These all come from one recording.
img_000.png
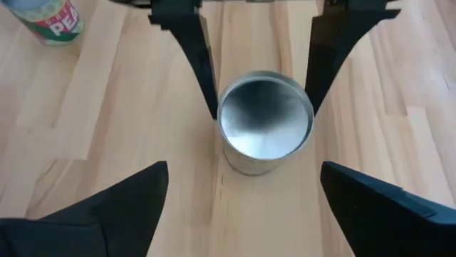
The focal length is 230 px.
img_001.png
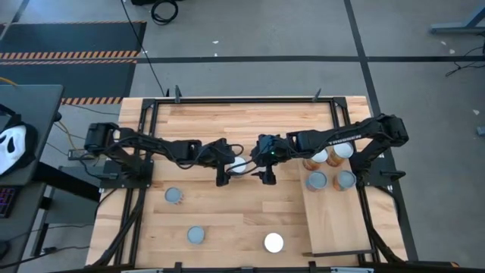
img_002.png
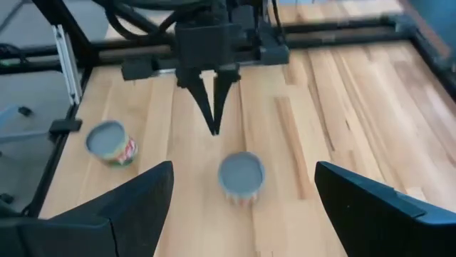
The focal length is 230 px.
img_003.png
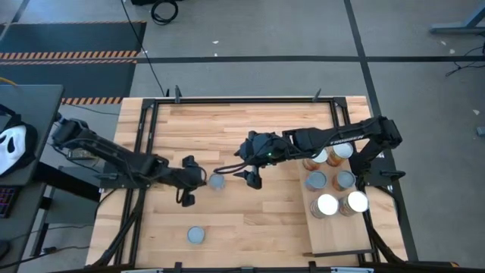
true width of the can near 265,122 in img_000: 7 cm
